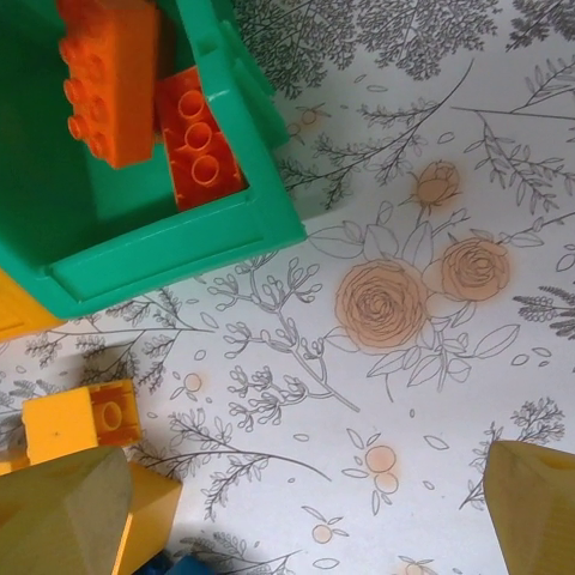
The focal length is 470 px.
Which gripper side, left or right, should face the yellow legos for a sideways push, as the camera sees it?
Left.
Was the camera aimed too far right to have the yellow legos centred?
Yes.
